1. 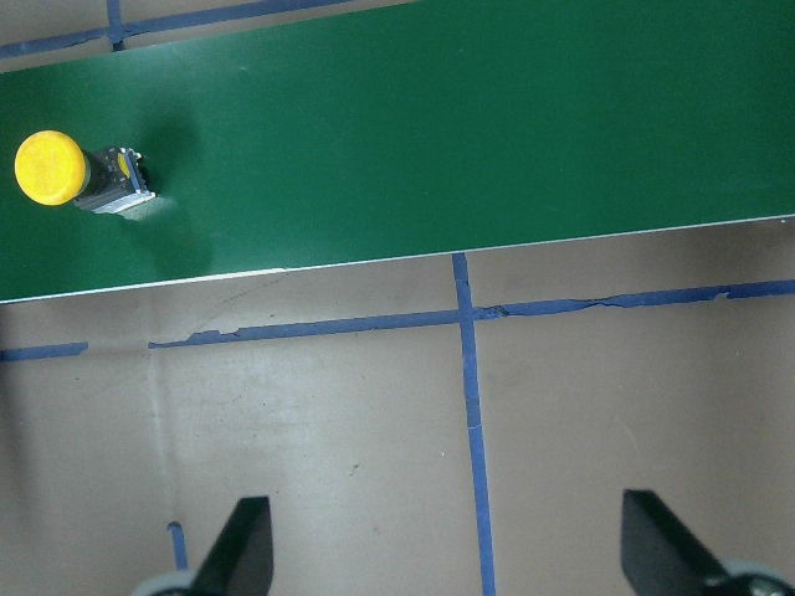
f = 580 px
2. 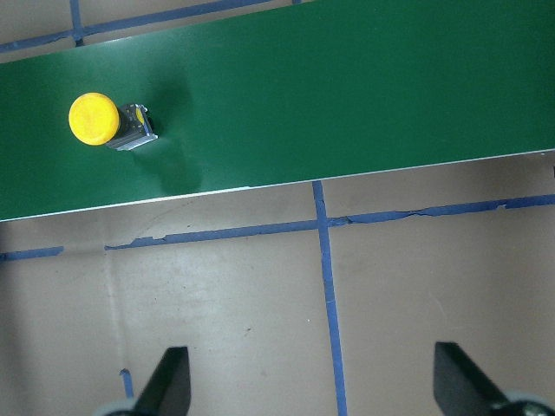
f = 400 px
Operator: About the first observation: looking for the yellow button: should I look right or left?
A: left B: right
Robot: A: left
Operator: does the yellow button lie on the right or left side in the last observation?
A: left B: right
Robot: A: left
